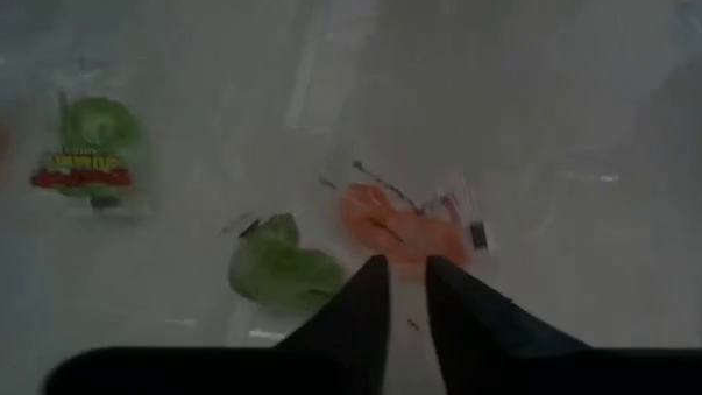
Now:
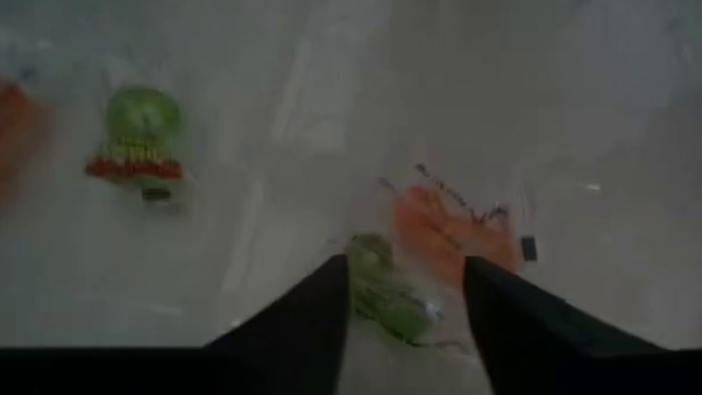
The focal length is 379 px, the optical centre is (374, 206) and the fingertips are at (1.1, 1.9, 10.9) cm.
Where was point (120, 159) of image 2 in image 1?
[66, 169]
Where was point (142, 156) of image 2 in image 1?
[89, 166]
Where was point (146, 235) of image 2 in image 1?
[95, 243]
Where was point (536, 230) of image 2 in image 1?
[485, 216]
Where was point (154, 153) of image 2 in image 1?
[101, 162]
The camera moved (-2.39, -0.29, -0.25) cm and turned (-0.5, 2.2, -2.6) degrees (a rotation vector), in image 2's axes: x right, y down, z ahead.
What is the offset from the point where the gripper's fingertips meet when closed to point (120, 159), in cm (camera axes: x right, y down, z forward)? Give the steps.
Same point in image 1: (66, 169)
Lens distortion: small
Without the rotation = (66, 169) rotated by (0.5, -2.2, 2.6) degrees = (43, 150)
Disparity in x = 43 − 120 = -77 px
Pixels from centre = 43 − 374 = -331 px
Depth = (focal length × move right − pixels from centre × move ahead) / disparity = (379 × (-2.39) − (-331) × (-0.25)) / (-77) = (-905.81 − 82.75) / (-77) = -988.56 / (-77) = 12.8 cm
Right of the camera = (x − centre x) × depth / focal length = (120 − 374) × 12.8 / 379 = -8.6 cm
Down from the camera = (y − centre y) × depth / focal length = (159 − 206) × 12.8 / 379 = -1.6 cm
Offset = (right, down, depth) − fingertips = (-8.6, -1.6, 12.8) − (1.1, 1.9, 10.9) = (-9.7, -3.5, 1.9) cm
Would closing now pinch that exact spot? no
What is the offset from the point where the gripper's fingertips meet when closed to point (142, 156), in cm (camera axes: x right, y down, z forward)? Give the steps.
Same point in image 1: (89, 166)
Lens distortion: small
Without the rotation = (89, 166) rotated by (0.5, -2.2, 2.6) degrees = (67, 148)
Disparity in x = 67 − 142 = -75 px
Pixels from centre = 67 − 374 = -307 px
Depth = (focal length × move right − pixels from centre × move ahead) / disparity = (379 × (-2.39) − (-307) × (-0.25)) / (-75) = (-905.81 − 76.75) / (-75) = -982.56 / (-75) = 13.1 cm
Right of the camera = (x − centre x) × depth / focal length = (142 − 374) × 13.1 / 379 = -8.0 cm
Down from the camera = (y − centre y) × depth / focal length = (156 − 206) × 13.1 / 379 = -1.7 cm
Offset = (right, down, depth) − fingertips = (-8.0, -1.7, 13.1) − (1.1, 1.9, 10.9) = (-9.1, -3.6, 2.2) cm
Would closing now pinch that exact spot? no
